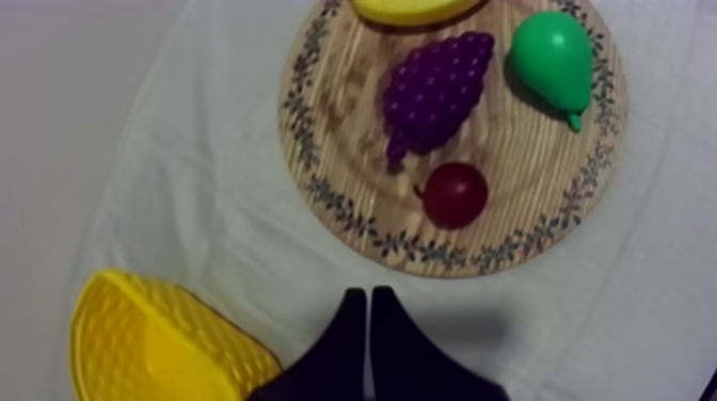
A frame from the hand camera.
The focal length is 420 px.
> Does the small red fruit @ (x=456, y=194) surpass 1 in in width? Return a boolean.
true
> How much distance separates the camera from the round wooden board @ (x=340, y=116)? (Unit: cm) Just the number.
39.3
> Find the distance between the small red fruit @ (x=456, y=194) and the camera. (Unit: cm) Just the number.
31.4
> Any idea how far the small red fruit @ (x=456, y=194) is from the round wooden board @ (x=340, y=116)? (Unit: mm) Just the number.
144
